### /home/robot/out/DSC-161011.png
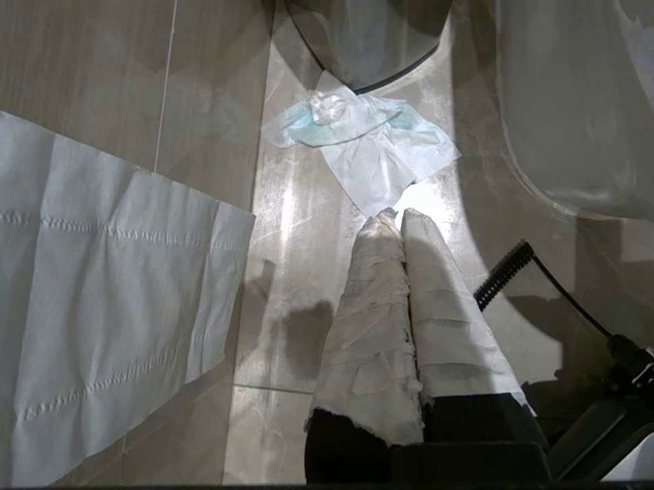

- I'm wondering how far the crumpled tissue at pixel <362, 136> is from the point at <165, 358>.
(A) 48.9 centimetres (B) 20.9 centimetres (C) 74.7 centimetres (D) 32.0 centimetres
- (A) 48.9 centimetres
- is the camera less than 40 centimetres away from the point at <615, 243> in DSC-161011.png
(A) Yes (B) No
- (B) No
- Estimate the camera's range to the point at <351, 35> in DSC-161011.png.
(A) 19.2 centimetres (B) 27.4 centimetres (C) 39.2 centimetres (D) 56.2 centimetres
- (D) 56.2 centimetres
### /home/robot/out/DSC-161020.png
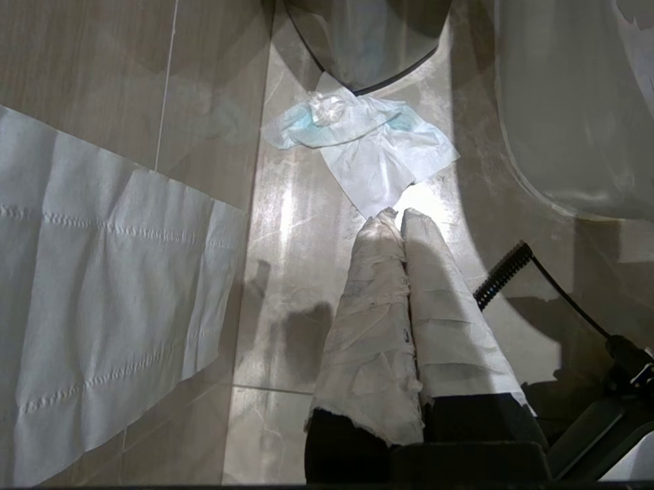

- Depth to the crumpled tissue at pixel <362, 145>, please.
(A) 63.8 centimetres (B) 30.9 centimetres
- (A) 63.8 centimetres
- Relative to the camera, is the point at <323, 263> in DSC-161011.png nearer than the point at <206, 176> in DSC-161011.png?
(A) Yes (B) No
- (B) No
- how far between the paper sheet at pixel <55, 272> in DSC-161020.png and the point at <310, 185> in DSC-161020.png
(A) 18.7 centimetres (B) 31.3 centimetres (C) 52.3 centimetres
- (C) 52.3 centimetres
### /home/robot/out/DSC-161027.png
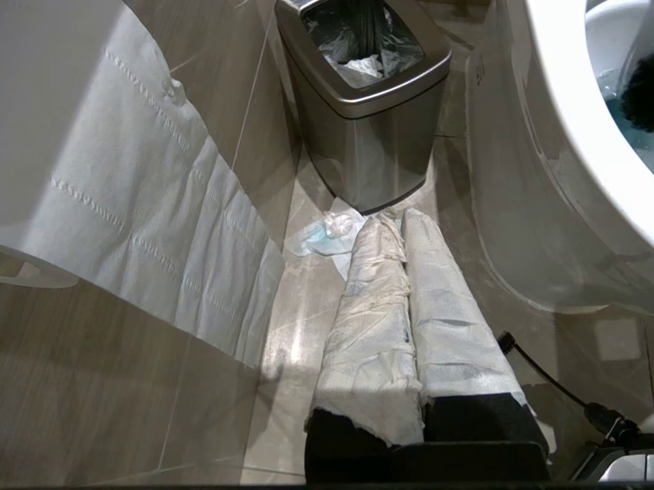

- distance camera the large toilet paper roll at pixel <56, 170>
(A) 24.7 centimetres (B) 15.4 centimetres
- (B) 15.4 centimetres
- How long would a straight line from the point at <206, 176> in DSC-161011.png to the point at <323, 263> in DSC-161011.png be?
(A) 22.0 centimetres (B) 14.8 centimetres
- (A) 22.0 centimetres
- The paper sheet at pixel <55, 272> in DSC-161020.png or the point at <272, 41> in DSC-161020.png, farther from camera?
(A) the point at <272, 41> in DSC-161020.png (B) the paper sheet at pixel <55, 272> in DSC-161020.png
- (A) the point at <272, 41> in DSC-161020.png
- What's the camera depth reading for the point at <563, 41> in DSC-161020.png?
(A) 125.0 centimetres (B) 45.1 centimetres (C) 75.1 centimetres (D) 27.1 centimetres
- (B) 45.1 centimetres
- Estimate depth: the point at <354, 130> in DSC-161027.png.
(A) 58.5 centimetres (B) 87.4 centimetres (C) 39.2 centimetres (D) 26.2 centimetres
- (A) 58.5 centimetres
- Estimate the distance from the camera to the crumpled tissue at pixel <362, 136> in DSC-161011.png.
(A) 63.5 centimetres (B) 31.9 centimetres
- (A) 63.5 centimetres
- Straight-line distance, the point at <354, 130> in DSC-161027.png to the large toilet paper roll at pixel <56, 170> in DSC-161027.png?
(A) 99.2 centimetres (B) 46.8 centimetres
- (B) 46.8 centimetres
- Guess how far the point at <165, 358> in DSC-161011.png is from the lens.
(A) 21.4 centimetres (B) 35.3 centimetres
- (A) 21.4 centimetres
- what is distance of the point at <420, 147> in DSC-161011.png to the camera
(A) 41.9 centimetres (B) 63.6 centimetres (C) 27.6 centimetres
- (B) 63.6 centimetres
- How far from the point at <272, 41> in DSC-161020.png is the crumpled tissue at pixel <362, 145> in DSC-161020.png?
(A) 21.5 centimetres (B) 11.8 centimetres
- (A) 21.5 centimetres
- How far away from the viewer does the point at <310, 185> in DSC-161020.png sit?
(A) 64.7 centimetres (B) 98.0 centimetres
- (A) 64.7 centimetres
